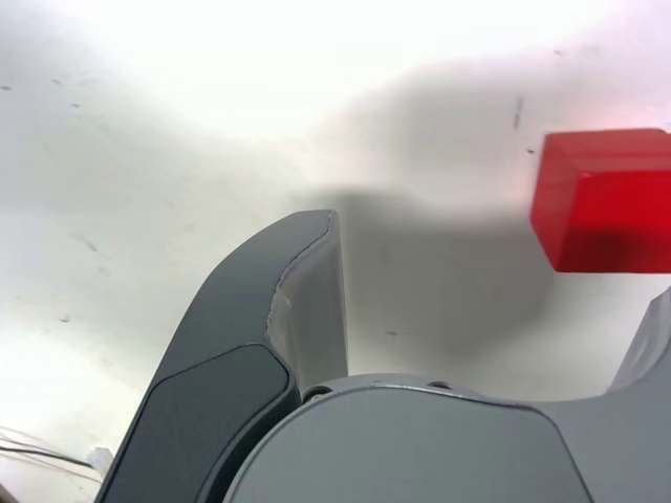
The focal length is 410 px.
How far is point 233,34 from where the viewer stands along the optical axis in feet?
0.519

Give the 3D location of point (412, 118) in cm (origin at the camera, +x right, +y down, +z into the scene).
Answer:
(3.3, -5.4, 16.6)

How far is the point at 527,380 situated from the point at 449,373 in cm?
4.5

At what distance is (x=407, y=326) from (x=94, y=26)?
0.662 feet

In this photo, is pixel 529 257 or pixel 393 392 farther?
pixel 529 257

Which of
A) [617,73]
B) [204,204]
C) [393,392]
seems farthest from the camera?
[204,204]

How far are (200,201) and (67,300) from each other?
132 millimetres

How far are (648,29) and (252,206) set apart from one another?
0.551 ft

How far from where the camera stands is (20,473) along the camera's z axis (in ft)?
1.363

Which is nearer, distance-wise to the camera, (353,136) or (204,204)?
(353,136)

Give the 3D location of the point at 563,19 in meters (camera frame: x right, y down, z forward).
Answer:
(0.080, -0.080, 0.140)

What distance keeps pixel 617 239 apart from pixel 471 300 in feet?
0.272

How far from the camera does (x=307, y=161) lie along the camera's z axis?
0.601 ft

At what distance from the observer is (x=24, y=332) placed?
287 millimetres

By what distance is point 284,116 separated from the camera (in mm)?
173

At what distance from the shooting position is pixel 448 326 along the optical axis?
0.731 ft

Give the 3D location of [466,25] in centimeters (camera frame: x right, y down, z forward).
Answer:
(4.8, -8.1, 14.5)

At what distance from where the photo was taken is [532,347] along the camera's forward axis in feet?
0.728

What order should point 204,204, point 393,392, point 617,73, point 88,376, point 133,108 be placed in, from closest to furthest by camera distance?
point 393,392
point 617,73
point 133,108
point 204,204
point 88,376

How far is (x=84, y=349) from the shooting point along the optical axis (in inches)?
11.32

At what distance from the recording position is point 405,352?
0.239 m

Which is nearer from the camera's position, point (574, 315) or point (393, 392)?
point (393, 392)

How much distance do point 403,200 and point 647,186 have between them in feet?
0.293
